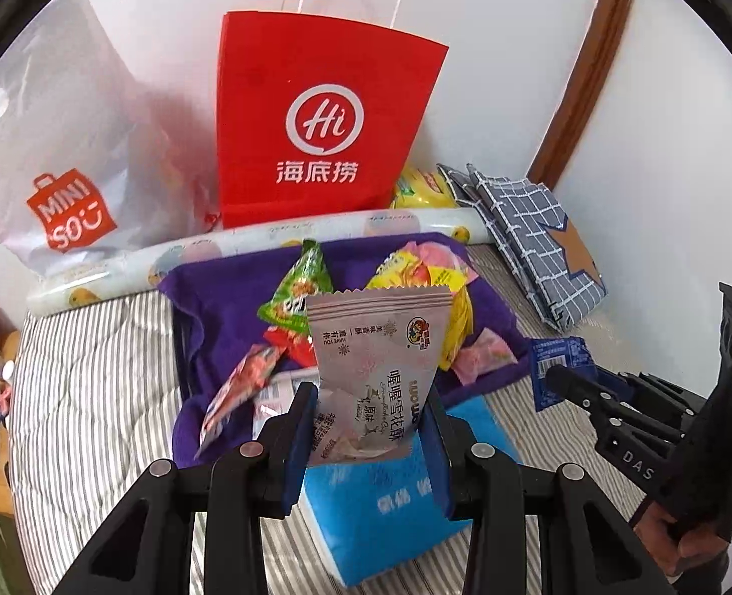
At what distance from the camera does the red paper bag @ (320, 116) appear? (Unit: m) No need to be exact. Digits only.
0.28
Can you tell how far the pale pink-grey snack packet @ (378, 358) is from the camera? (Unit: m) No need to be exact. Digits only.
0.10
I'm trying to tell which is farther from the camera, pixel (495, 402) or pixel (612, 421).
pixel (495, 402)
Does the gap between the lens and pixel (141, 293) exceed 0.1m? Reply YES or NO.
YES
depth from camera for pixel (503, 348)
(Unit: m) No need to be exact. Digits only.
0.29
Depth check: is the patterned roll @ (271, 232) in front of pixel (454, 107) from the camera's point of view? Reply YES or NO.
YES
